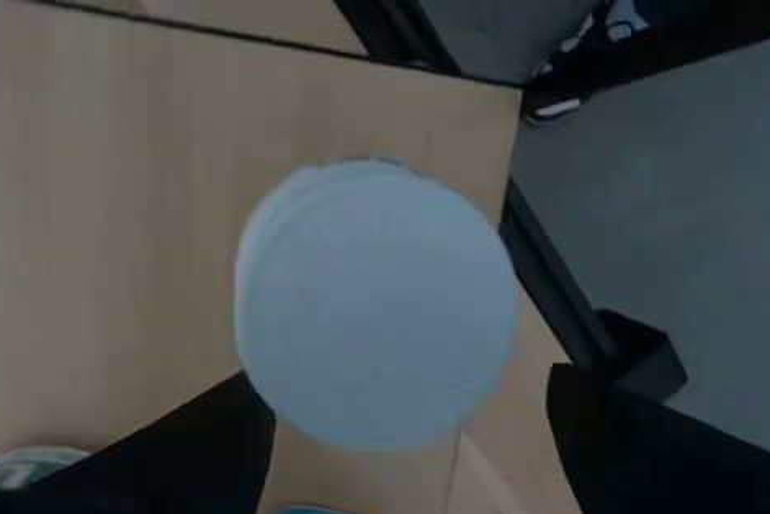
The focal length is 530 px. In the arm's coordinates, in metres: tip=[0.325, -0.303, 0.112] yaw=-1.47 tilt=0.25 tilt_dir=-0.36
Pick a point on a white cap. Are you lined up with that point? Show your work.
White cap: at (378, 295)
Spot straight below the gripper: (421, 391)
Error right in the picture: about -0.013 m
Error up in the picture: about 0.024 m
Picture right, in the arm's axes = (cos(yaw), sin(yaw)) = (cos(-1.47), sin(-1.47)) = (0.101, -0.995)
Picture up, in the arm's axes = (-sin(yaw), cos(yaw)) = (0.995, 0.101)
Move = error right * picture right + error up * picture up = -0.013 * (0.101, -0.995) + 0.024 * (0.995, 0.101) = (0.023, 0.015) m
Target = tip + move = (0.325, -0.303) + (0.023, 0.015) = (0.348, -0.288) m
Length of the move = sqrt(0.023^2 + 0.015^2) = 0.027 m
Lined up (within 0.02 m)? 0.027 >= 0.02, so no
